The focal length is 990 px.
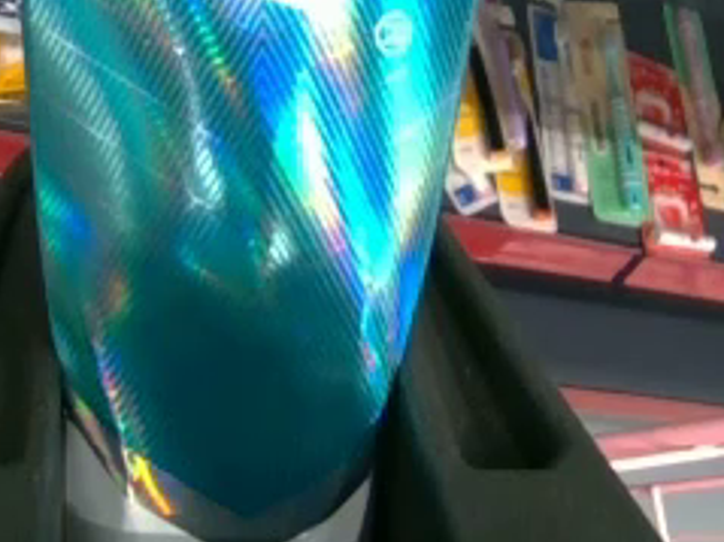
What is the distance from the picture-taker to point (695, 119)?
3.708 feet

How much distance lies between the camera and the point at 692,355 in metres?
1.59

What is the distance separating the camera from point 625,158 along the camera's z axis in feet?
3.43

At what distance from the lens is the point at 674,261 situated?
3.512 ft

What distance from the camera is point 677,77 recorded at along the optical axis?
113.4 centimetres

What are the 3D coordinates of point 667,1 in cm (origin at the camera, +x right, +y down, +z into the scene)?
(31.0, -28.7, 114.6)

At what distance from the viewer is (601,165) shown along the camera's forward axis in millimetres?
1030

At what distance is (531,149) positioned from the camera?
0.98 meters

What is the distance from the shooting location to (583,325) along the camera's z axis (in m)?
1.50

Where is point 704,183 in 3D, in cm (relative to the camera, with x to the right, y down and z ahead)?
(32.9, -9.0, 111.1)

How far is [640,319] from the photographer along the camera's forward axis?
1557 mm

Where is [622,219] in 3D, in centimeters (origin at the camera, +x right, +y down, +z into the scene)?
(23.3, -4.9, 103.0)
